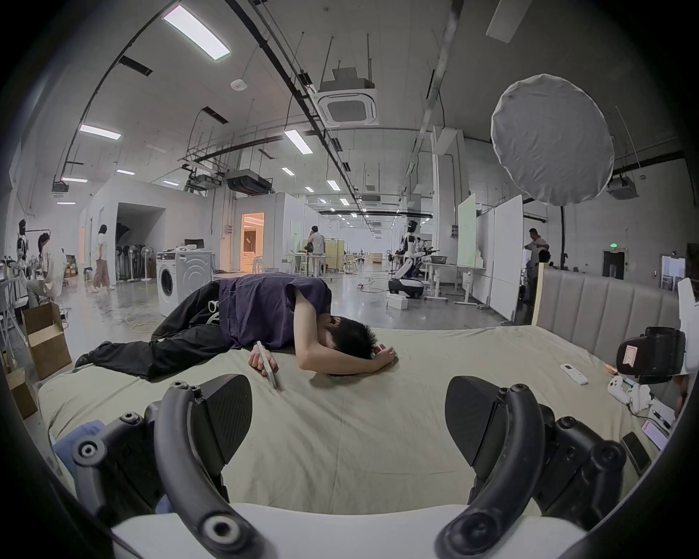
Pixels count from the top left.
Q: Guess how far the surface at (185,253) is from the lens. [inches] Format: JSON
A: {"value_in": 75.0}
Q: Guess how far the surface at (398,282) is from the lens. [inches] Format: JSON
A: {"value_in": 157.8}
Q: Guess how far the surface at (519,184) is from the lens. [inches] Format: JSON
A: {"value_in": 37.5}
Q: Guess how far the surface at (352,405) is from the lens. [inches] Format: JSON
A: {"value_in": 17.8}
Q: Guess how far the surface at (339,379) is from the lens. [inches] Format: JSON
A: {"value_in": 22.1}
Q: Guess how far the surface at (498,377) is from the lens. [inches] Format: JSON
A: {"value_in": 20.2}
